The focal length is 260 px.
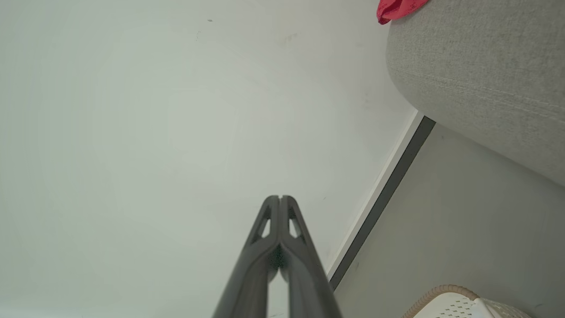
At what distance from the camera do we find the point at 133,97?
591 millimetres

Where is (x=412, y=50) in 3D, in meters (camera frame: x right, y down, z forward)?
(0.149, -0.124, 0.309)

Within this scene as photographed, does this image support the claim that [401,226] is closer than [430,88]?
No

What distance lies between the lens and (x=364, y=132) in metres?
0.686

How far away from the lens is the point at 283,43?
58.2 centimetres

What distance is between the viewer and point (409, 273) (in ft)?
2.064

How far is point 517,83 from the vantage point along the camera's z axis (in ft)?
0.605

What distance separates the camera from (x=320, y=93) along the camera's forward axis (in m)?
0.634

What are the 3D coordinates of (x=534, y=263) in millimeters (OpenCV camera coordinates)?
(415, 170, 392)

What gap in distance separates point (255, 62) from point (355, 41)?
224 millimetres

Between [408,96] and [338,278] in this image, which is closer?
[408,96]

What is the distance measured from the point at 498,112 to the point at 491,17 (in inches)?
2.86

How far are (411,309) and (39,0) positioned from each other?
891mm

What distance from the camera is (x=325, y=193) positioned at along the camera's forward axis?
0.749m

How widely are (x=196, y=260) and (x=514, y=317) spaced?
2.522 ft

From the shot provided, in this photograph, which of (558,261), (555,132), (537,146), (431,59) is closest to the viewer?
(555,132)

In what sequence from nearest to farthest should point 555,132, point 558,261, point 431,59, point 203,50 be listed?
point 555,132 → point 431,59 → point 558,261 → point 203,50

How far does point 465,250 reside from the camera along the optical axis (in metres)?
0.513

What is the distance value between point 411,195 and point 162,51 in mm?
699

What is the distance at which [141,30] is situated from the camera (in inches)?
21.38

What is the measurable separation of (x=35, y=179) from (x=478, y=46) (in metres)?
0.893

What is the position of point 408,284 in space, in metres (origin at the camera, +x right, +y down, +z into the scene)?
(0.320, 0.317, 0.622)

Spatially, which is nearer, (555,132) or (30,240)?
(555,132)
